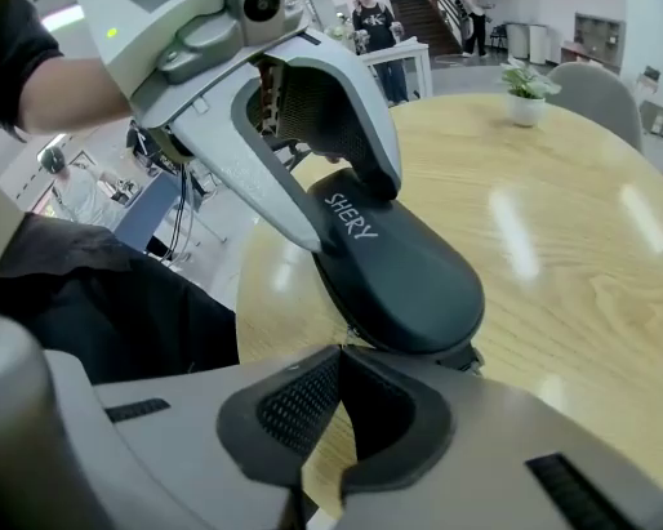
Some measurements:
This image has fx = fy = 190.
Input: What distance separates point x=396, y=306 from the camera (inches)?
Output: 4.1 inches
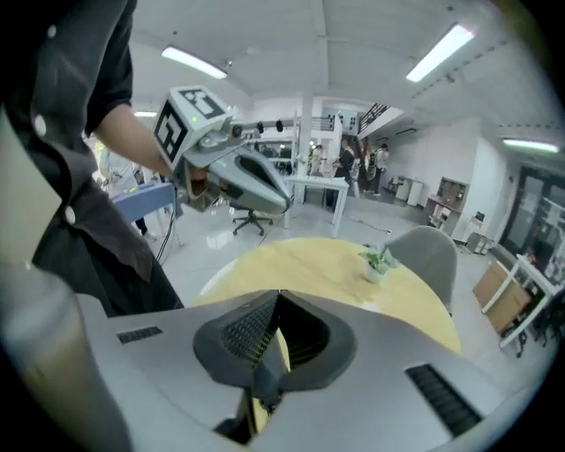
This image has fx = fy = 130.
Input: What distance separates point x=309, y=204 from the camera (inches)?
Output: 134.4 inches
